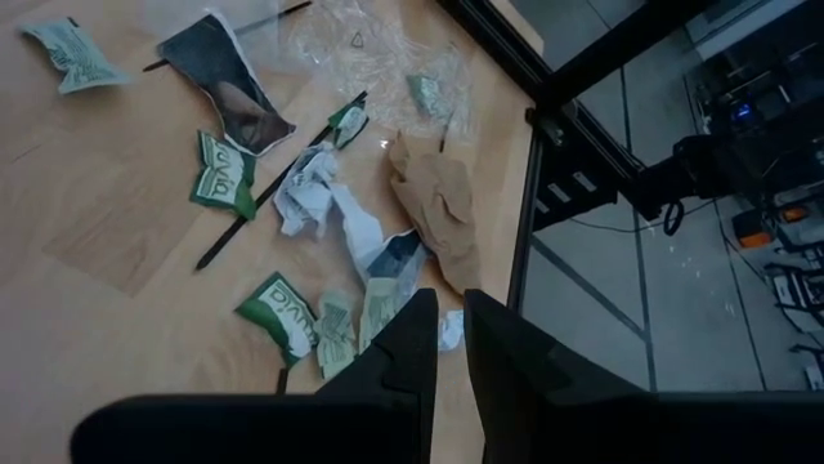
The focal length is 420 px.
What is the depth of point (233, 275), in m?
0.236
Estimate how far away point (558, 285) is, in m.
1.842
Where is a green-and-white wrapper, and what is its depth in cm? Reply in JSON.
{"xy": [224, 181], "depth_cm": 24.8}
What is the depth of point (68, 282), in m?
0.188
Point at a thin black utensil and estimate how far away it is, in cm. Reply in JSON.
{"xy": [273, 187], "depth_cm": 27.3}
